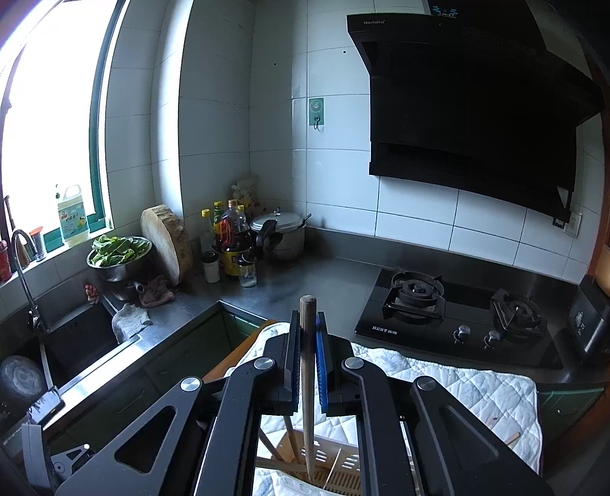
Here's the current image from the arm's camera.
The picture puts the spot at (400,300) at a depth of 70.6 centimeters.
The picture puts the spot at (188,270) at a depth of 75.8 centimeters.
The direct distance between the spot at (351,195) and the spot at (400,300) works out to 48.7 centimeters.
